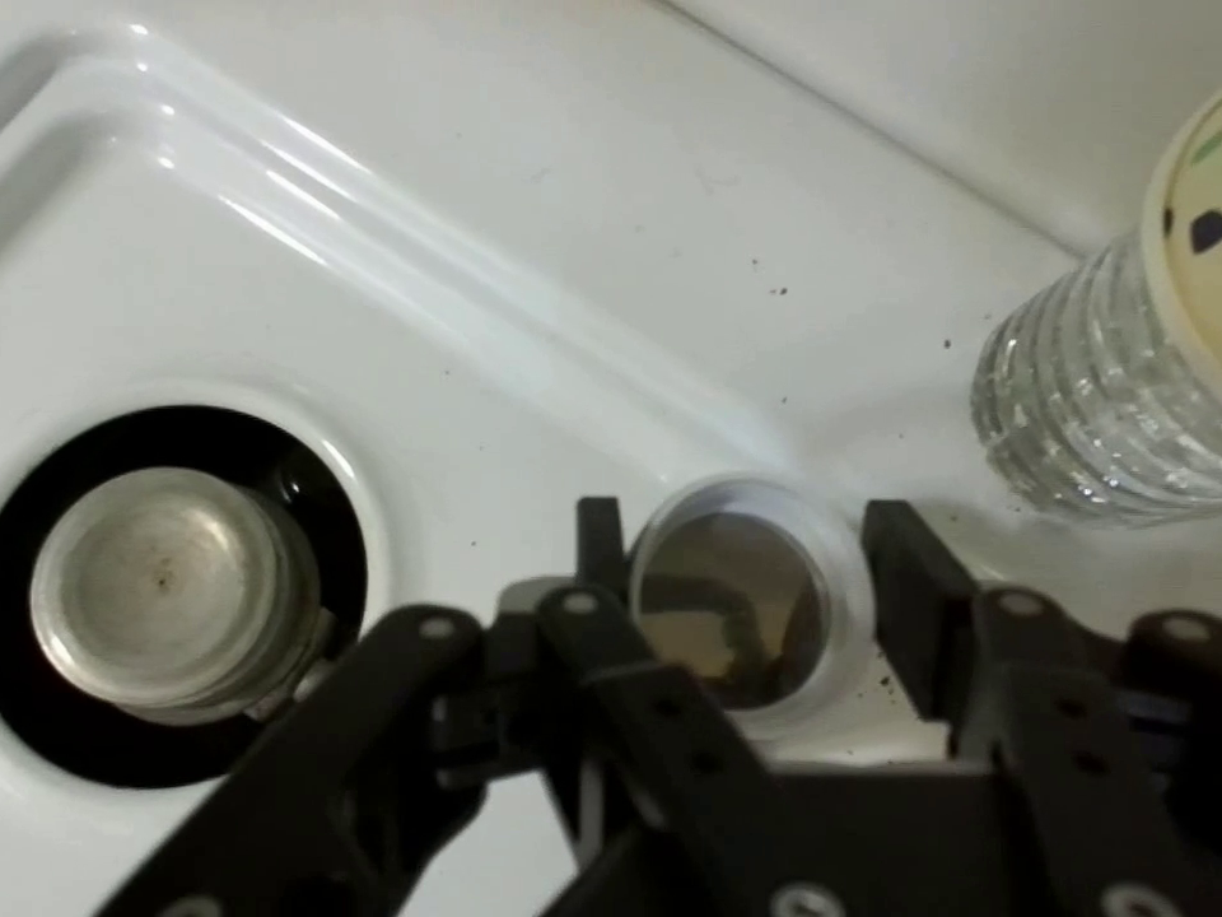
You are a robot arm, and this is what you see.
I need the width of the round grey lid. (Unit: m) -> ~0.060m
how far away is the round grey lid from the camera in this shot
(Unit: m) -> ~0.234m
